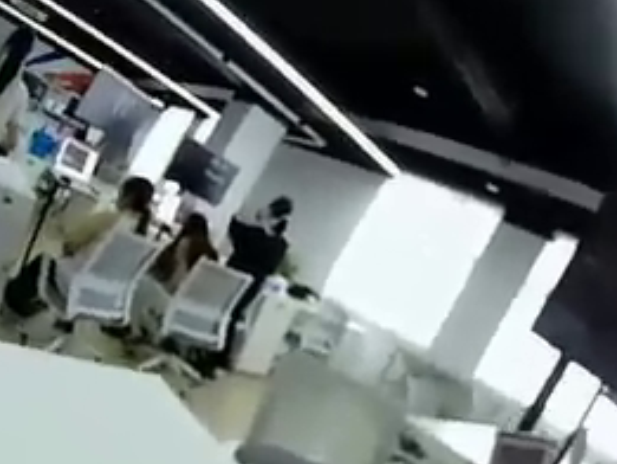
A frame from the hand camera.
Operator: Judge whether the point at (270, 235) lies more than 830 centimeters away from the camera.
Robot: Nope.
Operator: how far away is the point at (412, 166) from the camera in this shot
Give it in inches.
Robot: Around 226.3 inches.
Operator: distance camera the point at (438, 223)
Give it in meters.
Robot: Around 5.476 meters.
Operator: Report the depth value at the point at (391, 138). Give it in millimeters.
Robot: Around 5122 millimeters.
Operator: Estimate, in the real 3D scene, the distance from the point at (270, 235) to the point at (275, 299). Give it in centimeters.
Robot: Around 90.9 centimeters.
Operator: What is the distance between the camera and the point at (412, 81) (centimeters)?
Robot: Around 413.2 centimeters.
